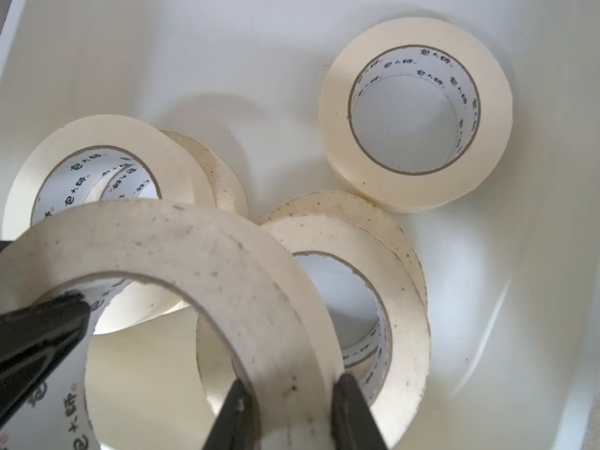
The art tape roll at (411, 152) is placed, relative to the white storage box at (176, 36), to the right in this shot.
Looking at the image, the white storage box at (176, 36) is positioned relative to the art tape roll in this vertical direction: up.
